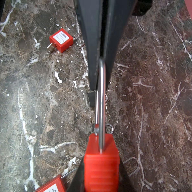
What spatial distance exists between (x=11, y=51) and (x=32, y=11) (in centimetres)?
13.1

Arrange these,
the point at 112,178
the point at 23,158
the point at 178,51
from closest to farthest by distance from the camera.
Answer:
the point at 112,178, the point at 23,158, the point at 178,51

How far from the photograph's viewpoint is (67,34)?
0.947ft

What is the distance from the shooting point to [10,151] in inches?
8.11

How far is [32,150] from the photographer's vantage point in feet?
0.70

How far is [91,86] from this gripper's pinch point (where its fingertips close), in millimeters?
60

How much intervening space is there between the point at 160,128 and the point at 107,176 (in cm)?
29.0

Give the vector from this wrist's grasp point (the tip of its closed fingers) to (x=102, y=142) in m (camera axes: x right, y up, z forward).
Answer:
(0.002, 0.026, -0.026)

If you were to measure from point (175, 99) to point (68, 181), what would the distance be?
0.36 metres

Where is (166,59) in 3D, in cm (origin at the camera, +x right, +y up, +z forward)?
(25.2, 12.1, 37.8)

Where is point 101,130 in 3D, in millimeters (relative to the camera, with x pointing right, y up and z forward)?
(4, -20, 68)

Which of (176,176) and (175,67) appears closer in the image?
(176,176)

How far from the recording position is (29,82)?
250mm

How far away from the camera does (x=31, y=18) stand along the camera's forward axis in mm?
302

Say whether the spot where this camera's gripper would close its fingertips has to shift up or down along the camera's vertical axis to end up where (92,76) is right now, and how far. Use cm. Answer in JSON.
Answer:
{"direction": "up", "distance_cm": 6.5}

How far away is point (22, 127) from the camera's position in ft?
0.73

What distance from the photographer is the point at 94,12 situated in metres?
0.06

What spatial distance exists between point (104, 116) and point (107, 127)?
201 millimetres

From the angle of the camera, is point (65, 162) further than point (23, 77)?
No

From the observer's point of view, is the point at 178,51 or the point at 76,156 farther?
the point at 178,51

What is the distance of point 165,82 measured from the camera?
1.132 feet

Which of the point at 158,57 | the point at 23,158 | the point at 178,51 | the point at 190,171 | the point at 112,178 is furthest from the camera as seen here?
the point at 178,51

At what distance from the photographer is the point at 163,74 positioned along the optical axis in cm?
35.3

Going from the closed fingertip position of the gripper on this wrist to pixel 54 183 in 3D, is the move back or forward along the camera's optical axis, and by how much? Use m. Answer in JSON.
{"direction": "forward", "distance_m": 0.097}

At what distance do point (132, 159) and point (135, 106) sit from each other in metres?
0.12

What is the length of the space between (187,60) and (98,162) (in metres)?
0.51

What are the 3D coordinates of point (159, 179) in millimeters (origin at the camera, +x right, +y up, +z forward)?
(153, -189, 250)
